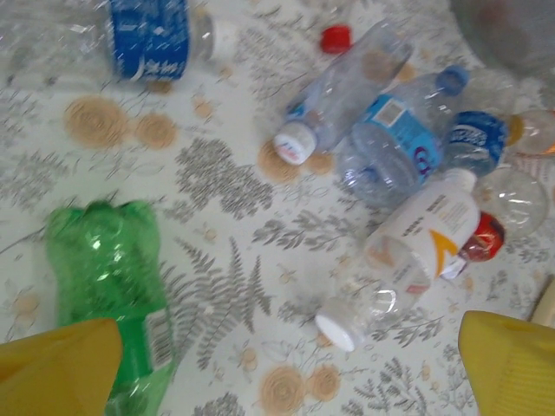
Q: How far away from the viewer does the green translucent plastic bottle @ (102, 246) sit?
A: Close to 19.8 cm.
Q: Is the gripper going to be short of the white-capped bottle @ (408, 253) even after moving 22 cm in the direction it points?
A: nope
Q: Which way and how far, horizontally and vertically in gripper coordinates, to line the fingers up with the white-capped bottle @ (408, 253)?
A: You'd move 10.2 cm right and 8.2 cm down.
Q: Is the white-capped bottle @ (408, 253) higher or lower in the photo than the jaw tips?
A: In the photo, the white-capped bottle @ (408, 253) appears higher than the jaw tips.
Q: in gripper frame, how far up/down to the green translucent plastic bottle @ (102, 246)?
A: It's 3.5 cm down in the gripper's frame.
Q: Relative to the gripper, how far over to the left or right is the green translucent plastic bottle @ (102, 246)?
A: From here, 10.7 cm left.
